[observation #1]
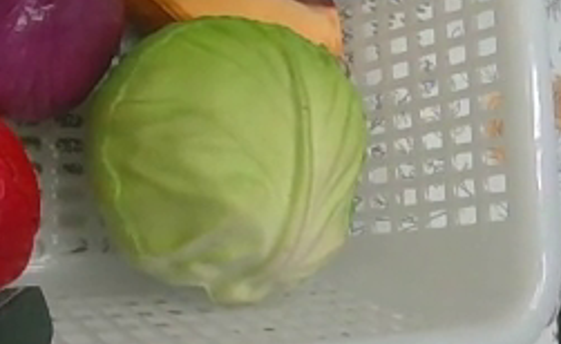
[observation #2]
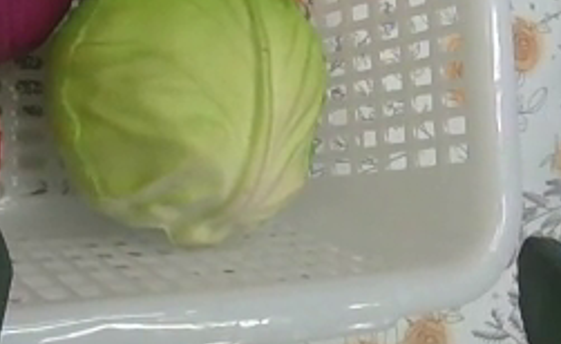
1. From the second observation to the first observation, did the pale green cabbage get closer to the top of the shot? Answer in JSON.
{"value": "no"}
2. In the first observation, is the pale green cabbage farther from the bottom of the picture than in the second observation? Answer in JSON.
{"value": "no"}
